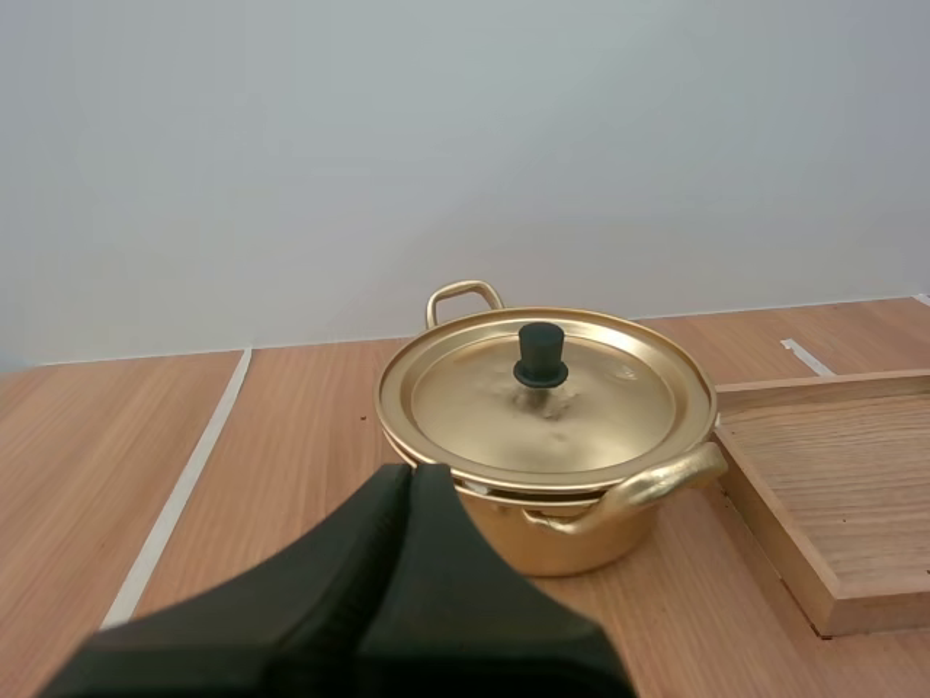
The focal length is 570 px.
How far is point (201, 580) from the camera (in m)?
0.280
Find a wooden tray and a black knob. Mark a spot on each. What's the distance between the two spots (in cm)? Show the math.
Wooden tray: at (814, 466), depth: about 31.9 cm
Black knob: at (541, 354), depth: about 27.8 cm
Offset across the image: about 17.3 cm
Depth offset = 31.9 - 27.8 = 4.1 cm
Straight-line distance = sqrt(offset across the image^2 + depth offset^2) = sqrt(17.3^2 + 4.1^2) = 17.8 cm
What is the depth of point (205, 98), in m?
0.391
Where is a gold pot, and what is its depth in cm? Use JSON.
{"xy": [560, 438], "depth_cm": 25.0}
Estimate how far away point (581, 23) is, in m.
0.387
